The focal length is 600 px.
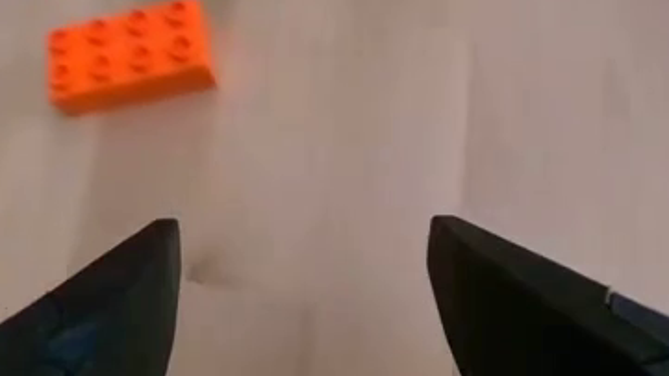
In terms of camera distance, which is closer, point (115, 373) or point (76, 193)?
point (115, 373)

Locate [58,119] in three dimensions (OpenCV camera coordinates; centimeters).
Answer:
(-11.4, -2.8, 23.5)

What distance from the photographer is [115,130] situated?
23.3cm

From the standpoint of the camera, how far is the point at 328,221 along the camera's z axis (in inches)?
8.69

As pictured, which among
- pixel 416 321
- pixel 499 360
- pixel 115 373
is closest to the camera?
pixel 115 373

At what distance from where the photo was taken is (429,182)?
0.731ft

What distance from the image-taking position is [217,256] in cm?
21.8

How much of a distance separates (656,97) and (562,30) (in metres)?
0.040

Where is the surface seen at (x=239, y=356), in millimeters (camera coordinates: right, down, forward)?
(-33, 58, 209)

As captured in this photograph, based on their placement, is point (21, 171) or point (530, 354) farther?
point (21, 171)

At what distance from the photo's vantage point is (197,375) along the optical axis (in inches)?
8.20

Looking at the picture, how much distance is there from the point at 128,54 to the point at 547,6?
0.161 meters

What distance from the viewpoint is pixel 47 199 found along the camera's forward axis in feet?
0.742

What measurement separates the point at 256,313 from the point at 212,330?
0.056 feet

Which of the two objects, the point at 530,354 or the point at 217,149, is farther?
the point at 217,149

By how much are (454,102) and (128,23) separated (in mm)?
127

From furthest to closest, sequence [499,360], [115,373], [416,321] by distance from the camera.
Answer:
[416,321] → [499,360] → [115,373]

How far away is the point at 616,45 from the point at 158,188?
17.8 cm

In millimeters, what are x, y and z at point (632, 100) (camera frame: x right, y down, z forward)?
(104, -31, 228)

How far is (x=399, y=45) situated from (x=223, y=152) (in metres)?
0.080

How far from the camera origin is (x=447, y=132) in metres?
0.227

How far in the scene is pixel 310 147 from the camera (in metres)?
0.228

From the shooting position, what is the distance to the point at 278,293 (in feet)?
0.704
